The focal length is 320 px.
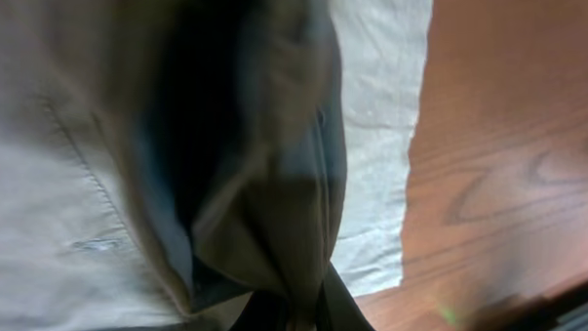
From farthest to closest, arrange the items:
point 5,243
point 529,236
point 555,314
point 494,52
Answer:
point 555,314 → point 529,236 → point 494,52 → point 5,243

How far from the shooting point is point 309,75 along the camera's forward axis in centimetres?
22.0

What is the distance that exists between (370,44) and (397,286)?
223mm

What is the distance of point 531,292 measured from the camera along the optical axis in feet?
1.20

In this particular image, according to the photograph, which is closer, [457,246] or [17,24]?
[17,24]

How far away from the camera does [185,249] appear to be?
0.759 feet

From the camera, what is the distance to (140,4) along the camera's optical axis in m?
0.19

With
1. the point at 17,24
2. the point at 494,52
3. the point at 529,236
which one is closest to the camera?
the point at 17,24

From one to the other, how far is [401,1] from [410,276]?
24.2cm

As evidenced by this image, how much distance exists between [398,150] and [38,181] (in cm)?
25.4

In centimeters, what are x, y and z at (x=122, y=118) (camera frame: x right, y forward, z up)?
(-10.8, 20.1, 3.0)

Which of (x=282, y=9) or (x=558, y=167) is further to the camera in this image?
(x=558, y=167)

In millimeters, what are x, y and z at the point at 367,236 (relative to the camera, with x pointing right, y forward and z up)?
(64, 276, -62)

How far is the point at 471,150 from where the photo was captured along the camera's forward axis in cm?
28.2

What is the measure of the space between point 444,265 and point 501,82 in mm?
180

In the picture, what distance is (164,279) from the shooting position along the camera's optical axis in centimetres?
23.7

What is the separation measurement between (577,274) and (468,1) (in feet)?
1.21

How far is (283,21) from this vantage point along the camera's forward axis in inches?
8.09

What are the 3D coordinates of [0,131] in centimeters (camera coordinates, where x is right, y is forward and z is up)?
(-17.1, 18.7, 2.0)

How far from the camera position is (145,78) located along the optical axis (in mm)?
199

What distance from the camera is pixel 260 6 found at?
0.20 m

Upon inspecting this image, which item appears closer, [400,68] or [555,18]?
[400,68]

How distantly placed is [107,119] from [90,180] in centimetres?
4.2
